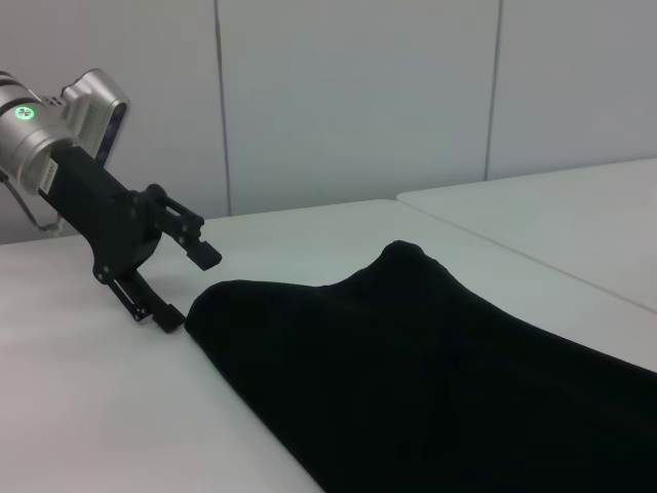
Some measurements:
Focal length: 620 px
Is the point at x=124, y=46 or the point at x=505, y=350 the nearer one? the point at x=505, y=350
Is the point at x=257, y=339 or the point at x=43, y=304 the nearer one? the point at x=257, y=339
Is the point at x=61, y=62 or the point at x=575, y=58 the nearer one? the point at x=61, y=62
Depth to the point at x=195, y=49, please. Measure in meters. 0.765 meters
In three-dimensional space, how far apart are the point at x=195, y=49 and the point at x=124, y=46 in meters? 0.082 meters
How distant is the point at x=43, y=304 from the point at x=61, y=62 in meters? 0.330 meters
